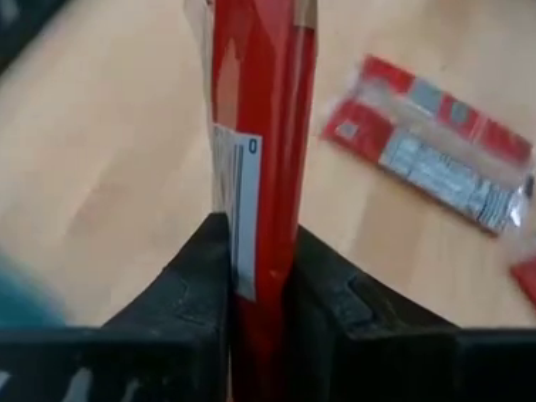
### real length of the red packet located at column 403, row 124 (centimeters)? Just the number.
16.9

### how far is it the red packet located at column 403, row 124 to the popcorn bag located at column 250, row 6
In centimeters, please. Just the number.
33.8

